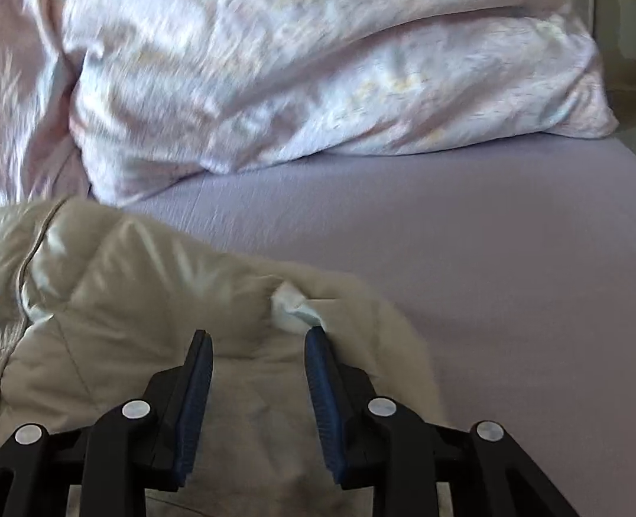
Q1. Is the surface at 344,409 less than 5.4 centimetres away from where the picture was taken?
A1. No

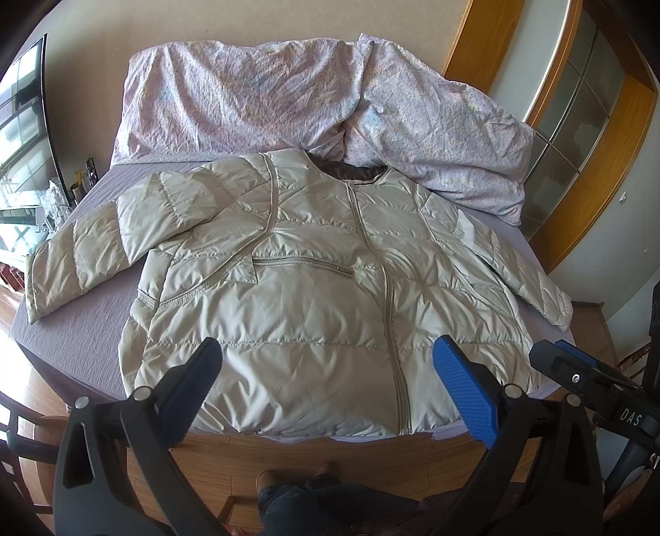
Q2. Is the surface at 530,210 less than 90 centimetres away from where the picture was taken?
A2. No

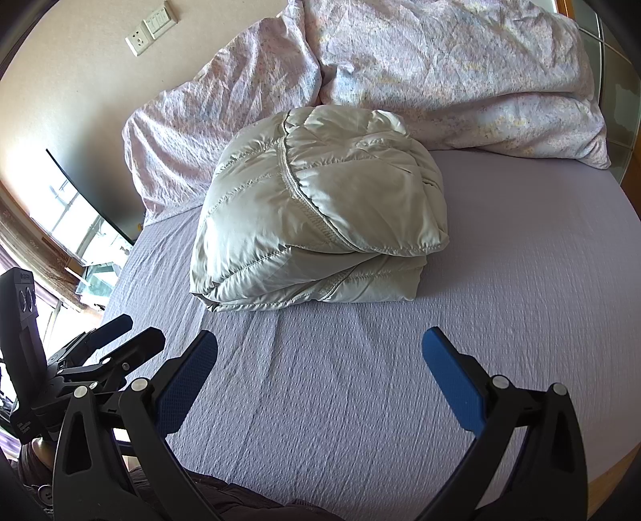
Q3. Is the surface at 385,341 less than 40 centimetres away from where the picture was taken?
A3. Yes

